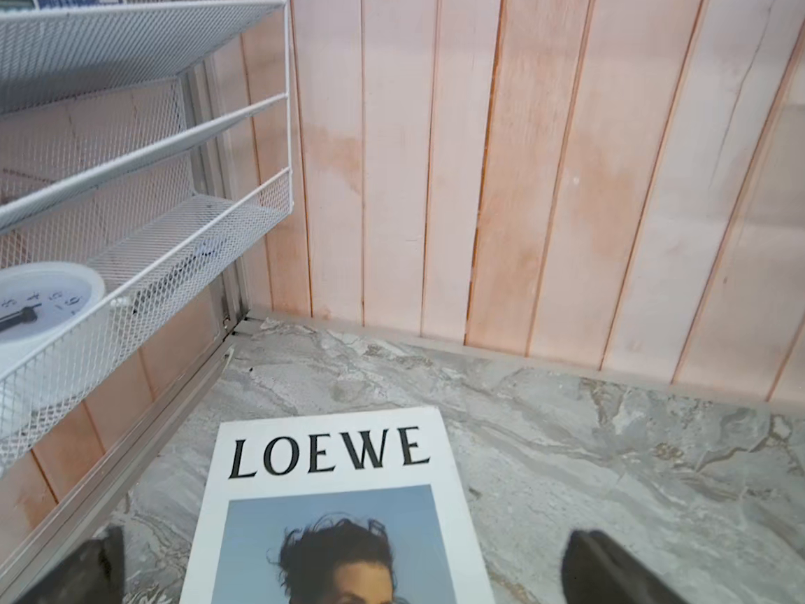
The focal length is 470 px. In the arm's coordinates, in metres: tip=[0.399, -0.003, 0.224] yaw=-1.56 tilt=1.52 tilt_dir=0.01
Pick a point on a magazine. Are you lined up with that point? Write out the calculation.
Magazine: pixel (338, 552)
Where the gripper would land if lowered straight down: below the image
Error right in the image: about -0.010 m
Error up in the image: about 0.107 m
Image right, in the arm's axes = (cos(yaw), sin(yaw)) = (cos(-1.56), sin(-1.56)) = (0.011, -1.000)
Image up, in the arm's axes = (-sin(yaw), cos(yaw)) = (1.000, 0.011)
Move = error right * image right + error up * image up = -0.010 * (0.011, -1.000) + 0.107 * (1.000, 0.011) = (0.107, 0.011) m
Target = tip + move = (0.399, -0.003) + (0.107, 0.011) = (0.506, 0.008) m
Distance to move = sqrt(0.107^2 + 0.011^2) = 0.108 m
Lined up (within 0.02 m)? 0.108 >= 0.02, so no
